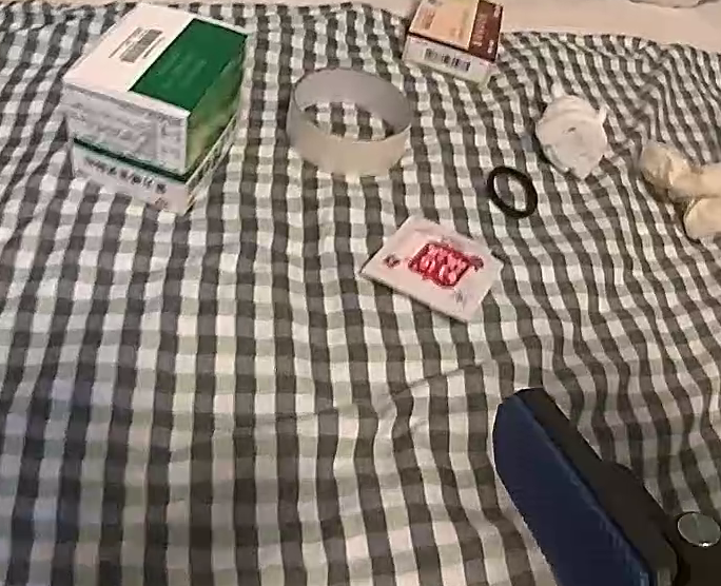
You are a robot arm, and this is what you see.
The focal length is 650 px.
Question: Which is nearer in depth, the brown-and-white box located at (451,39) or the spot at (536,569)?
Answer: the spot at (536,569)

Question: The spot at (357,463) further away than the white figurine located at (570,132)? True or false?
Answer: false

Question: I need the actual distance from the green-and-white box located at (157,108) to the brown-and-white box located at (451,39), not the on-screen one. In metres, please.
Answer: 0.265 metres

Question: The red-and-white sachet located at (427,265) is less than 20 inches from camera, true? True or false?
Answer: true

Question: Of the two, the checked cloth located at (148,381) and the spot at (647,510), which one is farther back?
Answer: the checked cloth located at (148,381)

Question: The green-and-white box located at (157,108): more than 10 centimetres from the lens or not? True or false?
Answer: true

